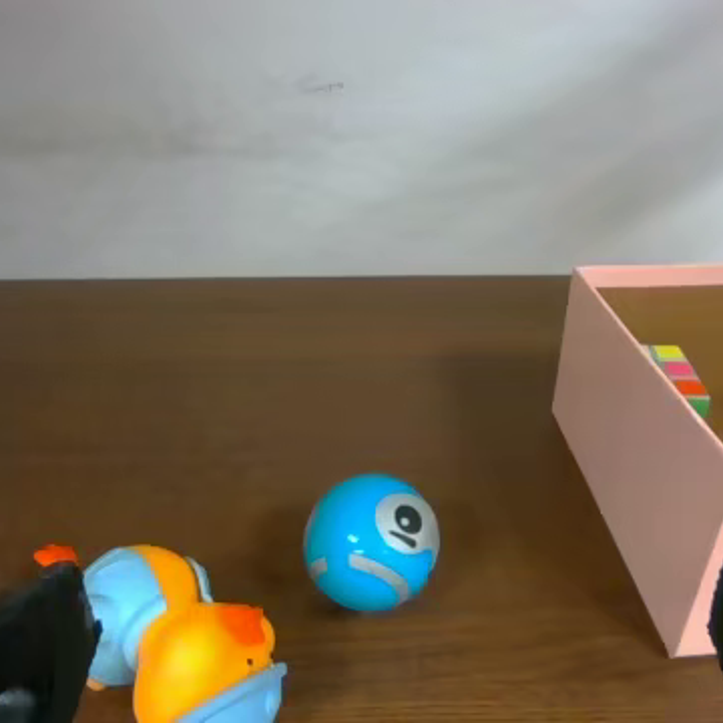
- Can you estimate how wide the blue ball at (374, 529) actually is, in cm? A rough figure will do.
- 5 cm.
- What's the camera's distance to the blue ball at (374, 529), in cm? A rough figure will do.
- 26 cm.
